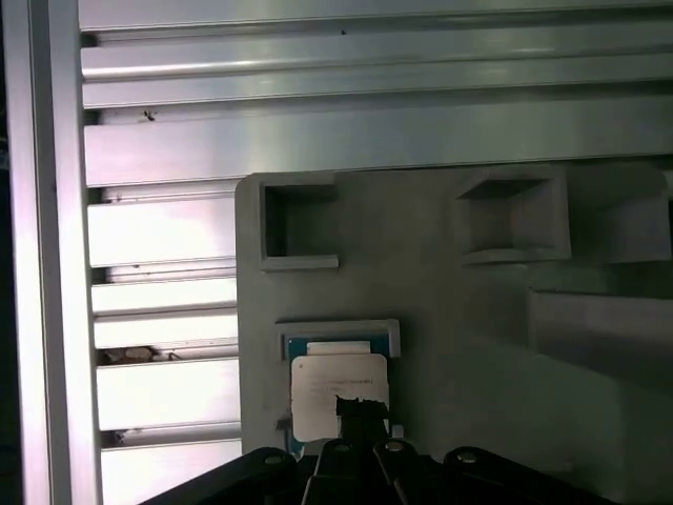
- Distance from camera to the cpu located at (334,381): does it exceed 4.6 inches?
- yes
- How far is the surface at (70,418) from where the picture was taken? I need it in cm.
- 20.1 centimeters
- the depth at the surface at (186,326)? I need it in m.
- 0.205 meters
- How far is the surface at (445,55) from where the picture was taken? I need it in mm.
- 214 millimeters
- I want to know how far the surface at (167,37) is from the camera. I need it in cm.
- 21.2 centimeters
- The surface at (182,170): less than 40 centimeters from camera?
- yes
